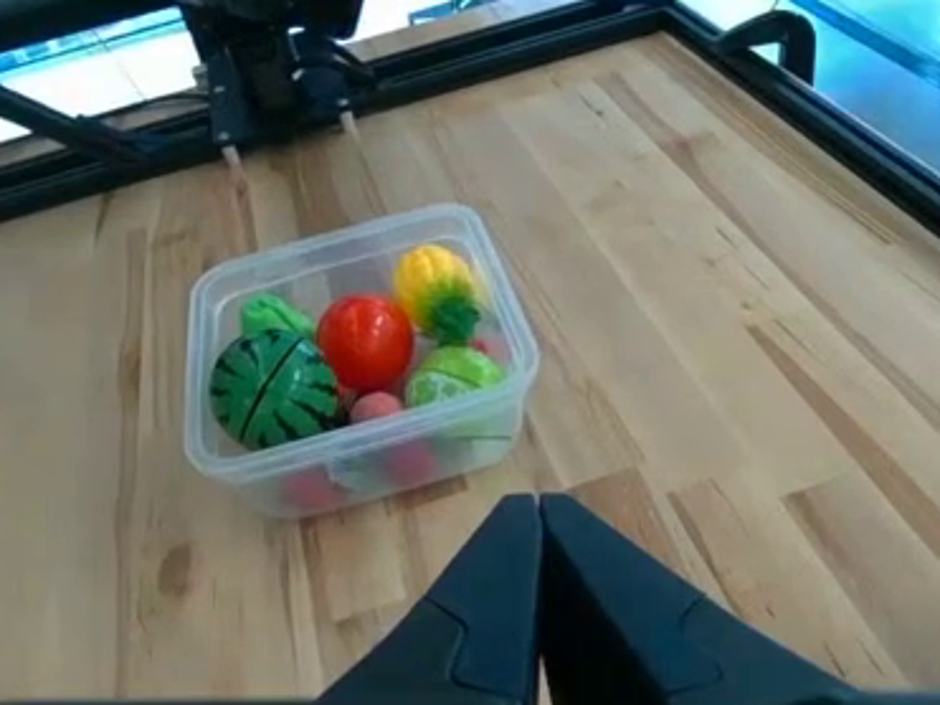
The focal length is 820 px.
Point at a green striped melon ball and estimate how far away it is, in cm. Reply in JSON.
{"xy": [274, 384], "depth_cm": 38.3}
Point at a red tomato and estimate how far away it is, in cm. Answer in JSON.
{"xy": [363, 333], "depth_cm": 43.6}
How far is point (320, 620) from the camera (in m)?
0.37
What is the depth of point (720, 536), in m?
0.37
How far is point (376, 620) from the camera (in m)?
0.37
